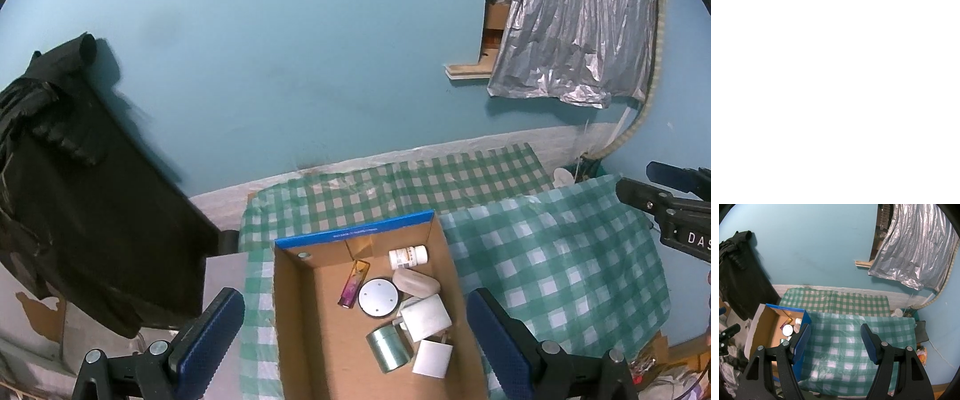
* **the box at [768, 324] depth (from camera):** 380 mm.
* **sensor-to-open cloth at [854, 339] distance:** 383 mm.
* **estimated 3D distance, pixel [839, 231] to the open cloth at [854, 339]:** 629 mm.
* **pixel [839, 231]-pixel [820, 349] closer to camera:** Pixel [820, 349].
